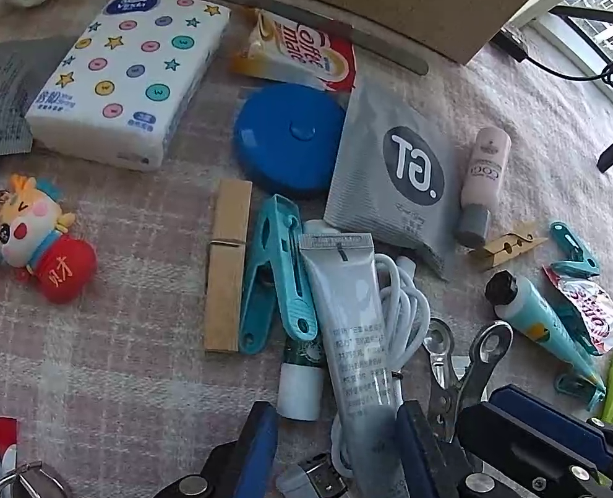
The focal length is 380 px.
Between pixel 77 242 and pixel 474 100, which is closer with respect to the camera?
pixel 77 242

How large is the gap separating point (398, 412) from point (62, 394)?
113 mm

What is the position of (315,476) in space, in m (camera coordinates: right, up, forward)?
(0.002, -0.079, 0.115)

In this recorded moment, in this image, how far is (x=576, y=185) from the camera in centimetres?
23.1

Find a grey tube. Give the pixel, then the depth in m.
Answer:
(355,338), 0.117 m

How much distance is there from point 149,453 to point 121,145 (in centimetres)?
10.2

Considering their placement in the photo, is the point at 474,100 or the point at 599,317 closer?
the point at 599,317

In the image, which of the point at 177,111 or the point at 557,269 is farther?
the point at 557,269

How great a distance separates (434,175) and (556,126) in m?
0.171

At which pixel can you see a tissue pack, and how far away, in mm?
(129, 78), 109 mm

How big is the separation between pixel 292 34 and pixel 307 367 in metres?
0.149

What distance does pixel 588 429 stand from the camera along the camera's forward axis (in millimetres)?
102

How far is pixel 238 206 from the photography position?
0.422ft

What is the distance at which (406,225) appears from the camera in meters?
0.146

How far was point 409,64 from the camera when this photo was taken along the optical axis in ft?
0.605

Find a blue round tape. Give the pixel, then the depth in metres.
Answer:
[290, 137], 0.140 metres

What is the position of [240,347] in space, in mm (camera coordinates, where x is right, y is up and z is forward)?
(-23, -33, 125)

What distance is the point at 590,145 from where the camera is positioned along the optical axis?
262 mm

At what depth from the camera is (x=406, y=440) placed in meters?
0.093

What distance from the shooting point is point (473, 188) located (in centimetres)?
16.6
